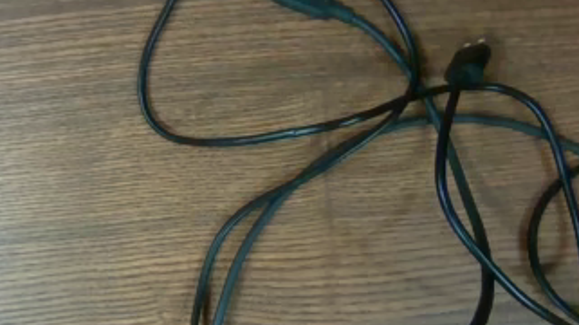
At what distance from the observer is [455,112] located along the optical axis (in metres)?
0.26

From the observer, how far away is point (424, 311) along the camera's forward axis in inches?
10.29

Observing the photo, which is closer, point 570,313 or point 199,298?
point 199,298

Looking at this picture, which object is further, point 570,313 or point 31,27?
point 570,313

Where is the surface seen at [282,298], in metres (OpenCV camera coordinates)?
(-0.004, 0.059, 0.254)

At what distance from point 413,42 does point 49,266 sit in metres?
0.19

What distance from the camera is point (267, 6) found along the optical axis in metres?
0.26

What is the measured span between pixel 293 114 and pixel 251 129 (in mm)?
19

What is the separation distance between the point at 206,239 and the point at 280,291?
39 mm

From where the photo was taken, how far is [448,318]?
10.34 inches

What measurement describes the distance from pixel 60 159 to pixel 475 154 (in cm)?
18.1

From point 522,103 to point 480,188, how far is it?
0.04m

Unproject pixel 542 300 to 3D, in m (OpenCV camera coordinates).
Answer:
(0.107, 0.060, 0.271)

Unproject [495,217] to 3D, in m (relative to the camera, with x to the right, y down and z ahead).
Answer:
(0.087, 0.024, 0.269)

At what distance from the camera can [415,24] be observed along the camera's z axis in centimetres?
27.1

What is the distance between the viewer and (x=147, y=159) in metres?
0.25

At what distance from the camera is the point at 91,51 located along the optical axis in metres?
0.25

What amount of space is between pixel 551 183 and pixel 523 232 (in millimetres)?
24

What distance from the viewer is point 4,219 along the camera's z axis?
0.24 m

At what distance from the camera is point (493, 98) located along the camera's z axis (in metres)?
0.27

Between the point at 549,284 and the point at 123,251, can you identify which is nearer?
the point at 123,251
